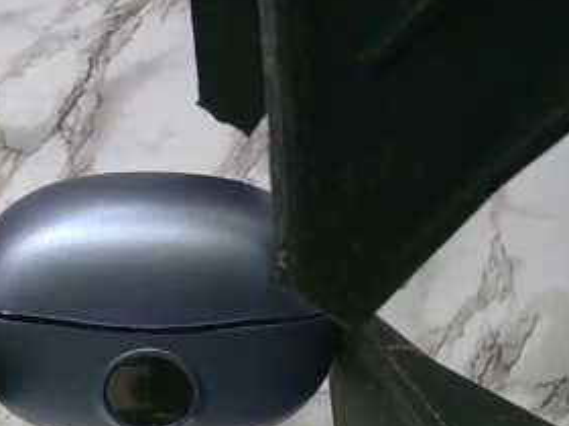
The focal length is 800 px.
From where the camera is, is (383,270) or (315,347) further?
(315,347)

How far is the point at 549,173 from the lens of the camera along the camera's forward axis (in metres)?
0.364

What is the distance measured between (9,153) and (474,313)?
0.784 feet

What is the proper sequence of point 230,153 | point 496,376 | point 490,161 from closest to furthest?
1. point 490,161
2. point 496,376
3. point 230,153

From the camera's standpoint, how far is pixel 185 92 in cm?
41.6

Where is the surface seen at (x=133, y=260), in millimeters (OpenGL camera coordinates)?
(-24, -7, -122)

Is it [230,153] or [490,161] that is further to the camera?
[230,153]

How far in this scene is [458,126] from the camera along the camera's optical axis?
10.1 cm

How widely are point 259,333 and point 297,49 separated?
0.166 feet

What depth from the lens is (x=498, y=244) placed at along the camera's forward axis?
342 millimetres

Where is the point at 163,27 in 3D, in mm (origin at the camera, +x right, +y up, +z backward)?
(-70, 106, -451)

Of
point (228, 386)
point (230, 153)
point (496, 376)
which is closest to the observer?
point (228, 386)

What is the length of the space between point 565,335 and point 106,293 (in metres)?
0.236

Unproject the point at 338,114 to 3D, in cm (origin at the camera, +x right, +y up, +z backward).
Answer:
(0.6, 1.2, -9.8)

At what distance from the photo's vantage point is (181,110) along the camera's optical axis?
0.407 m

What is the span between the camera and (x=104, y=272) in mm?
121

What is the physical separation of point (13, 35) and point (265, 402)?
38.9 centimetres

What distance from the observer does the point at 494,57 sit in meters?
0.097

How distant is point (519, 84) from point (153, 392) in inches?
2.78

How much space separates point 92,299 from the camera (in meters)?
0.121

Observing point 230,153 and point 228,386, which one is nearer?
point 228,386

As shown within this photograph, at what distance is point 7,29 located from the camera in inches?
18.23
